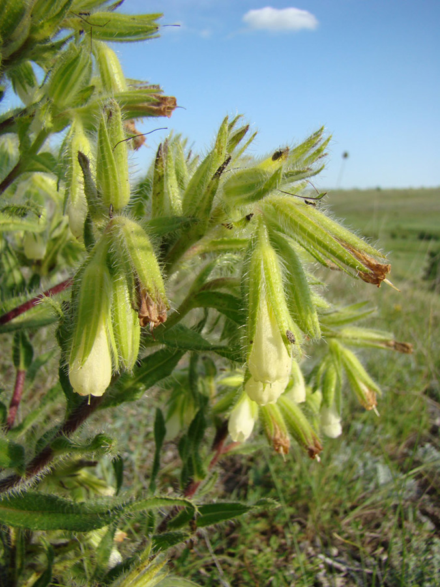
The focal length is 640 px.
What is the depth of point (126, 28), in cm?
13.4
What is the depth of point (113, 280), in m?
0.110
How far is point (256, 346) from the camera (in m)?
0.106
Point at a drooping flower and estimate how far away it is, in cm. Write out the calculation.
Pixel: (92, 366)
Opposite edges: (84, 394), (103, 317)
Size in the image = √((103 − 84)² + (394 − 317)²) = 79 px
True size ≈ 1.3 cm
Depth = focal length × true size / size in the image = 640 × 1.3 / 79 = 10.5 cm
